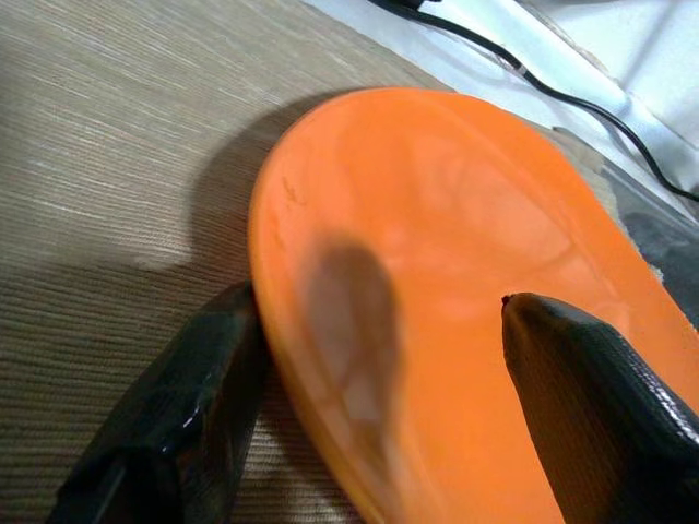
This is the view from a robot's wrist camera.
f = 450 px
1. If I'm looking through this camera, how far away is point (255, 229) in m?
0.097m
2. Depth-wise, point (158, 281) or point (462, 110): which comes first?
point (158, 281)
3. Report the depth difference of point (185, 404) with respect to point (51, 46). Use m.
-0.053m
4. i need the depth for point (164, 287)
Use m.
0.096m
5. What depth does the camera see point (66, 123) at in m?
0.104m
